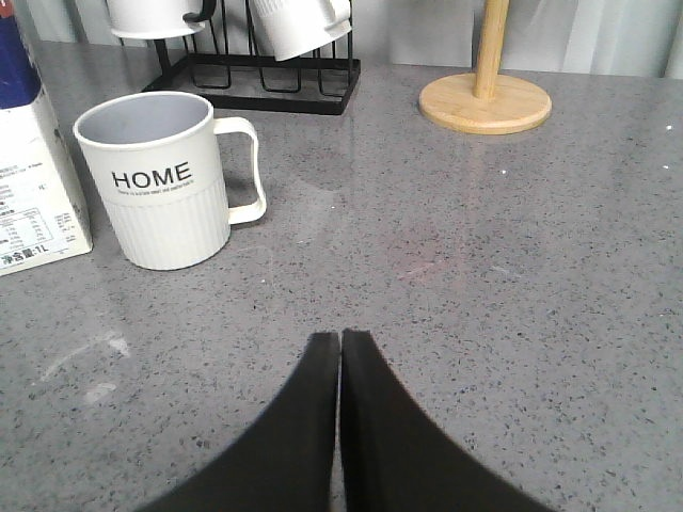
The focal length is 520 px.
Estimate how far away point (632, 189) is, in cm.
42.5
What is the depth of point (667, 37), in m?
0.59
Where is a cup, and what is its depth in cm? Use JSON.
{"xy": [160, 219], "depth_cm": 33.4}
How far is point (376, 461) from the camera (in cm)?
6.7
